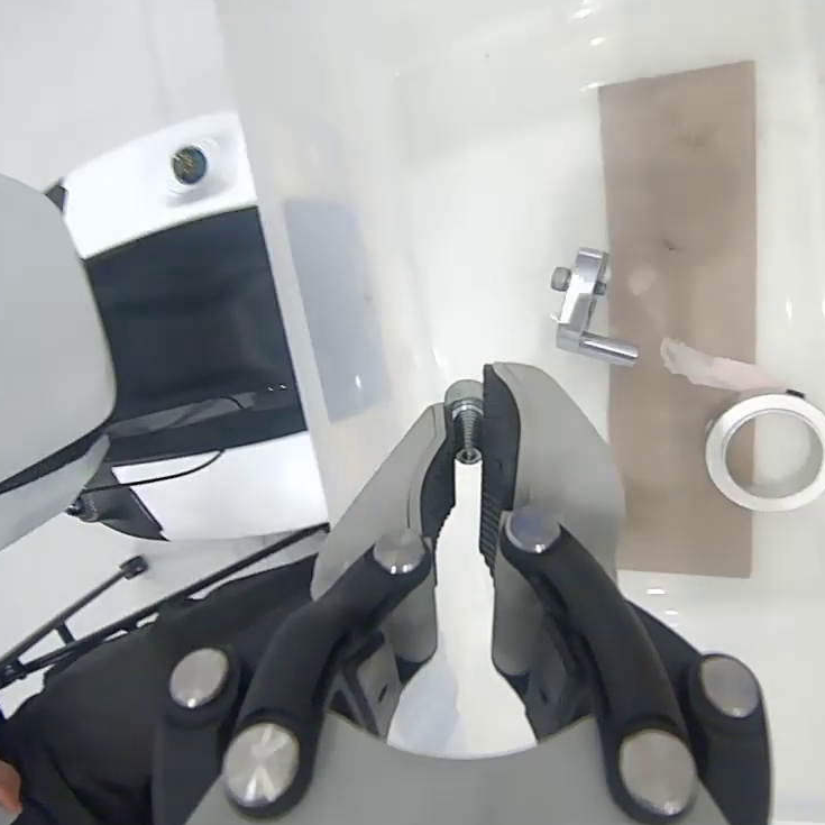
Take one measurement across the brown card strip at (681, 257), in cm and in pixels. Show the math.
True size ≈ 21.3 cm
Endpoints: (675, 74), (693, 574)
Size in pixels = sqrt((693 - 675)^2 + (574 - 74)^2) = 500 px
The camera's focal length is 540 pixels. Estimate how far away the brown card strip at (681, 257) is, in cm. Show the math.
Distance from the camera = focal length * true size / size in pixels = 540 * 21.3 / 500 = 23.0 cm
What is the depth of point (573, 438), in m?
0.107
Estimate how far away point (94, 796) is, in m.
0.701
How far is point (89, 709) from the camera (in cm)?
69.6
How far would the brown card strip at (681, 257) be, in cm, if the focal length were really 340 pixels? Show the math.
Distance from the camera = focal length * true size / size in pixels = 340 * 21.3 / 500 = 14.5 cm
